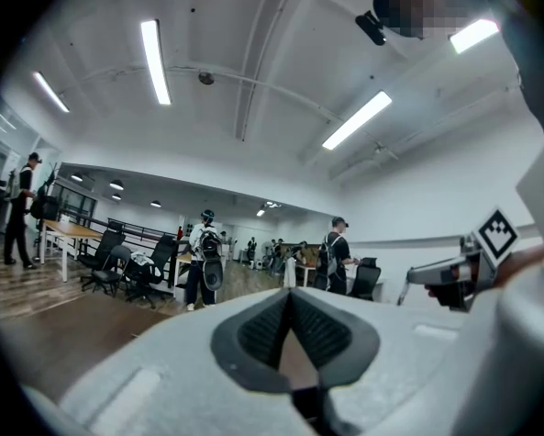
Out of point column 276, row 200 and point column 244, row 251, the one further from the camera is point column 244, row 251.
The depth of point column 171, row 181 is 2.73 metres.
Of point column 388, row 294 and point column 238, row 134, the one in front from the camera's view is point column 388, row 294.
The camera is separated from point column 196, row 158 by 2.83 metres.
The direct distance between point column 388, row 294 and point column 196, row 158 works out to 5.07 metres.
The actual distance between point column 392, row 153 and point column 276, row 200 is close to 2.71 metres.
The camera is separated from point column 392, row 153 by 2.06 metres.
